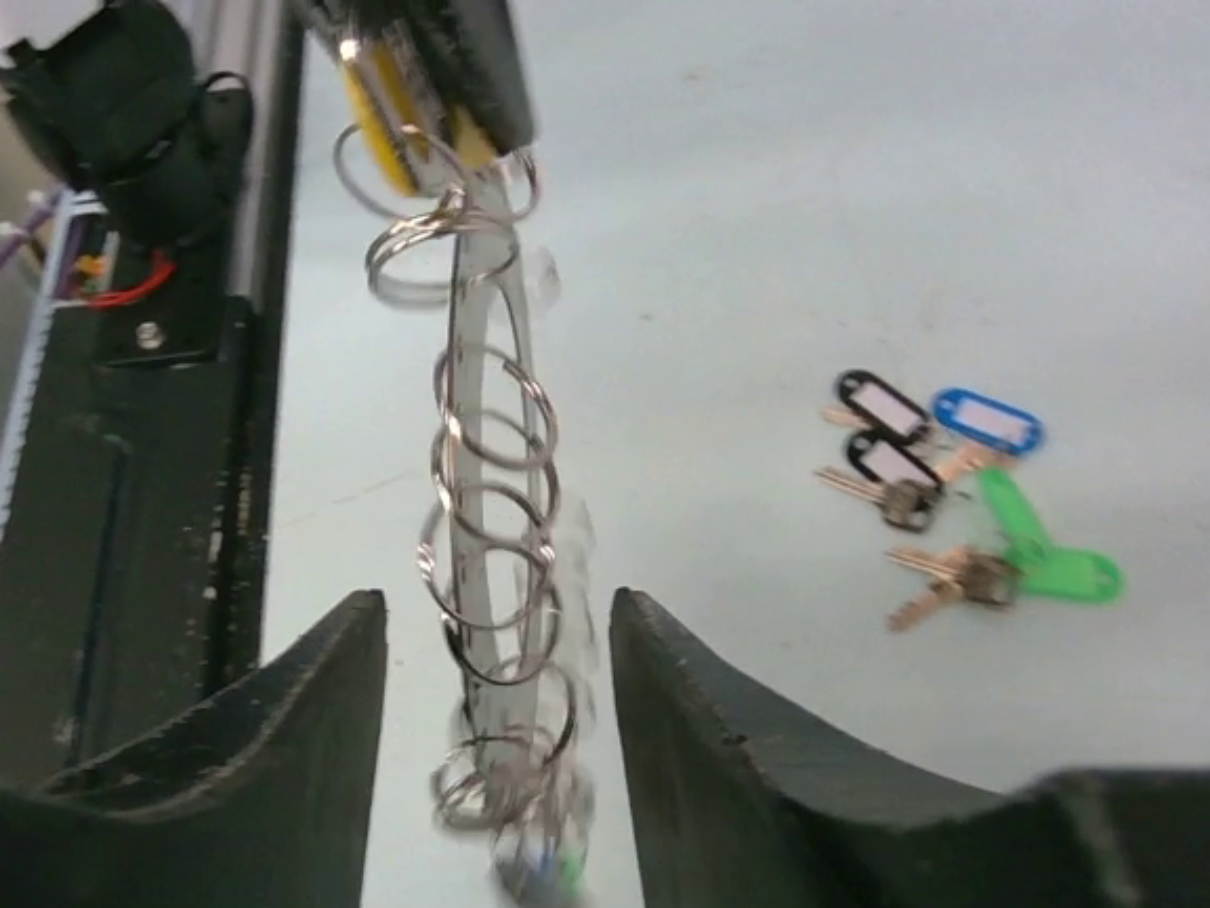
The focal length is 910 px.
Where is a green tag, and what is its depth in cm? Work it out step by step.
Position in the image: (1074, 574)
Opposite edges: (1021, 567), (1123, 581)
Size in the image = √((1123 - 1021)² + (581 - 567)²) = 103 px
Physical size ≈ 4.2 cm
Depth = focal length · physical size / size in the image = 910 · 4.2 / 103 = 37.1 cm
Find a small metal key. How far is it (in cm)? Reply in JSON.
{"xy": [906, 501], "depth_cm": 40.4}
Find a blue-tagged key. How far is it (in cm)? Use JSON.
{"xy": [988, 421], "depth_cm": 41.5}
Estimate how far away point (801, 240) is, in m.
0.473
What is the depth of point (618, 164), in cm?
51.1
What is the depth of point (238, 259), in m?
0.514
